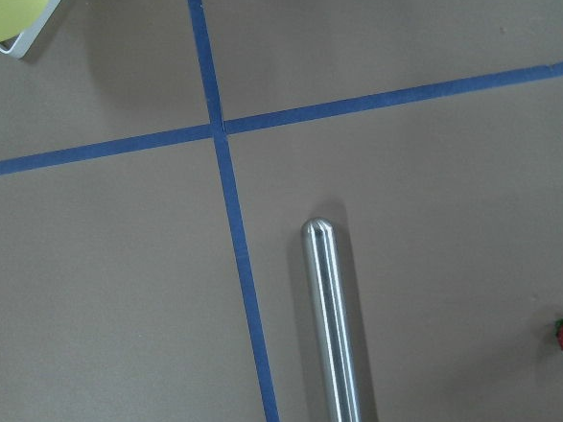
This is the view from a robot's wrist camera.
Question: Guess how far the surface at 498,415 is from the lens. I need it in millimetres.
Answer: Around 328 mm.

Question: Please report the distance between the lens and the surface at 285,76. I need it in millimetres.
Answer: Looks like 310 mm.

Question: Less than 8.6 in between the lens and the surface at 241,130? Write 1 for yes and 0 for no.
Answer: 0

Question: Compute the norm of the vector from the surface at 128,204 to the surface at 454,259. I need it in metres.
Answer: Somewhere around 0.237 m.

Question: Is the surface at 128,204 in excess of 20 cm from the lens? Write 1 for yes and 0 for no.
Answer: 1

